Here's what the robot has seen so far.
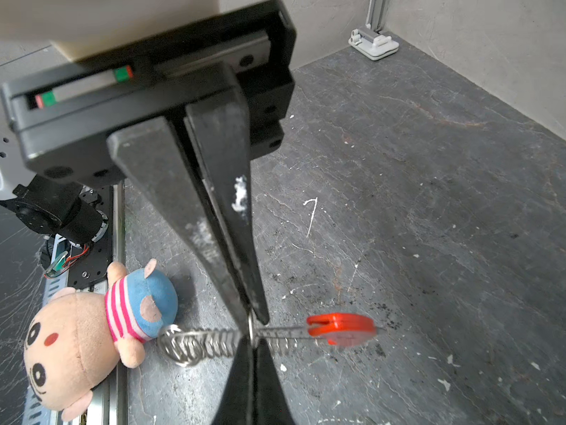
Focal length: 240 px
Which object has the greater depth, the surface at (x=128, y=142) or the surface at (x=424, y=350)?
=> surface at (x=424, y=350)
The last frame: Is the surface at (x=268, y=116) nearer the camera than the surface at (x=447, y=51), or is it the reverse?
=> surface at (x=268, y=116)
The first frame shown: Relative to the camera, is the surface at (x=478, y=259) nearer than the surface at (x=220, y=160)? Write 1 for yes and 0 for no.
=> 0
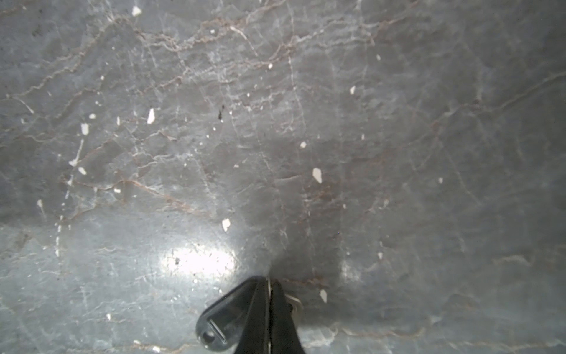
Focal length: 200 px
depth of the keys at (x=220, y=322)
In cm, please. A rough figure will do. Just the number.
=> 10
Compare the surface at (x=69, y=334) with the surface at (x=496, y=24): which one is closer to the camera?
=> surface at (x=496, y=24)
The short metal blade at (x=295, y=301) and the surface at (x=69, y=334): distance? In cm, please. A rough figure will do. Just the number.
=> 13
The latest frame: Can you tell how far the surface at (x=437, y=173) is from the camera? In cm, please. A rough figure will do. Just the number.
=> 9
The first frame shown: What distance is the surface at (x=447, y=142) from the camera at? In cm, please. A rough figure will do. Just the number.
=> 43
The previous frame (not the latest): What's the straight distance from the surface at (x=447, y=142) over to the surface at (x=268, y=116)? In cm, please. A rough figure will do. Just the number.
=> 42
